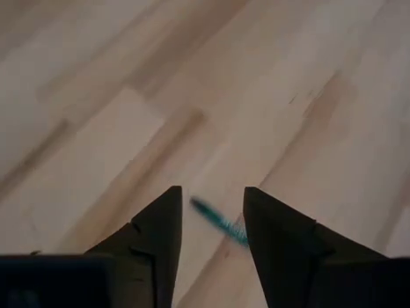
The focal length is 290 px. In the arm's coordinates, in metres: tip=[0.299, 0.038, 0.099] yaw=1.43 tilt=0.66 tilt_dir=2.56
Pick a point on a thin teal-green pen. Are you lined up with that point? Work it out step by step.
Thin teal-green pen: at (217, 222)
Going straight down, the gripper lands at: (158, 211)
Error right in the image: about 0.047 m
Error up in the image: about -0.008 m
Image right, in the arm's axes = (cos(yaw), sin(yaw)) = (cos(1.43), sin(1.43)) = (0.140, 0.990)
Image up, in the arm's axes = (-sin(yaw), cos(yaw)) = (-0.990, 0.140)
Move = error right * image right + error up * image up = 0.047 * (0.140, 0.990) + (-0.008) * (-0.990, 0.140) = (0.015, 0.045) m
Target = tip + move = (0.299, 0.038) + (0.015, 0.045) = (0.314, 0.083) m
Distance to move = sqrt(0.015^2 + 0.045^2) = 0.047 m
Lined up (within 0.02 m)? 0.047 >= 0.02, so no
